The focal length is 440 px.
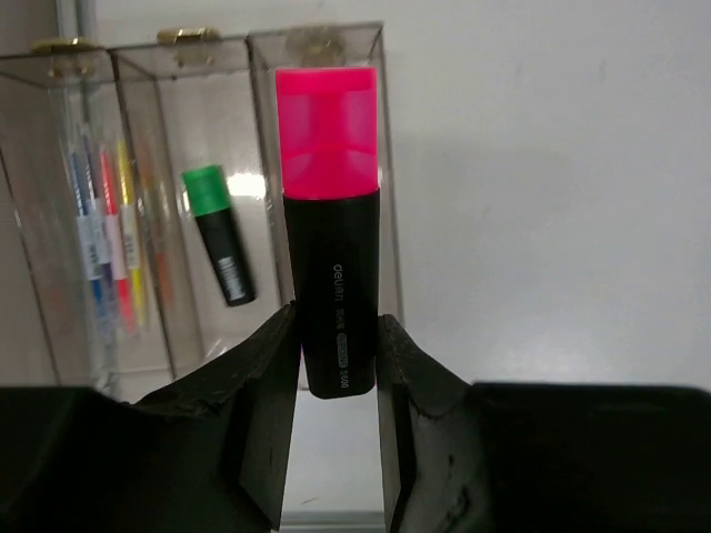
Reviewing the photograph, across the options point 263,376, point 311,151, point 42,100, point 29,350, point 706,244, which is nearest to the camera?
point 263,376

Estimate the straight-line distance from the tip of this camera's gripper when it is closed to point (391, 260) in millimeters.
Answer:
200

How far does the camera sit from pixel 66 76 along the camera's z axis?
28.7 centimetres

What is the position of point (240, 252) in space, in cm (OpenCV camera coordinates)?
(-8.6, -1.3, 32.5)

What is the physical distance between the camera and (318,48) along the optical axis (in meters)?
0.272

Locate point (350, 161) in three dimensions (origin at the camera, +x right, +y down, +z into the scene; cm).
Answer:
(-0.1, -2.8, 11.2)

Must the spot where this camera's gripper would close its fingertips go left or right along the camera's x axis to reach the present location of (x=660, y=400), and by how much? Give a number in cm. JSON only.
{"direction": "right", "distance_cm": 3.1}

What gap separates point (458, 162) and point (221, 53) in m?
0.182

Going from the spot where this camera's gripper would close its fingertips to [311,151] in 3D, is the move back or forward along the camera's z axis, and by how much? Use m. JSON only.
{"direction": "back", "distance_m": 0.039}

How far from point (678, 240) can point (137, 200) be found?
43.0cm

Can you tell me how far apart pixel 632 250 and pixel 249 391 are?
37.2cm

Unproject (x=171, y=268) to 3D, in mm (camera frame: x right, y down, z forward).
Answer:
(-141, -2, 334)

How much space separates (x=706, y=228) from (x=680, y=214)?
0.026 metres

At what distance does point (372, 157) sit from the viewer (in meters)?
0.117

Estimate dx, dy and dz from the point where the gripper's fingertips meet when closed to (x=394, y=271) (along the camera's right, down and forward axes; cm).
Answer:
(3.7, -1.6, 19.7)

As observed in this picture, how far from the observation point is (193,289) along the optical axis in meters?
0.341

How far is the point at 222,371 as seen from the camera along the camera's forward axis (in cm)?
9.1

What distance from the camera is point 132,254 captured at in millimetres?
327

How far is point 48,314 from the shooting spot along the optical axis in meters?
0.298

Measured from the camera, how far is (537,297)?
0.358 meters

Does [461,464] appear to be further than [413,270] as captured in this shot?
No

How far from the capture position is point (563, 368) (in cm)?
37.1

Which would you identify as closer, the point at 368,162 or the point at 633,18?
the point at 368,162

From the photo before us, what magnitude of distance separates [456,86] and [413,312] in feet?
0.578

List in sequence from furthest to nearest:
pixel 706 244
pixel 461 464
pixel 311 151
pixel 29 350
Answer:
pixel 706 244
pixel 29 350
pixel 311 151
pixel 461 464

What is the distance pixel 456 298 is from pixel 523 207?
0.089 meters

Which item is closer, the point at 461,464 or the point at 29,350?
the point at 461,464
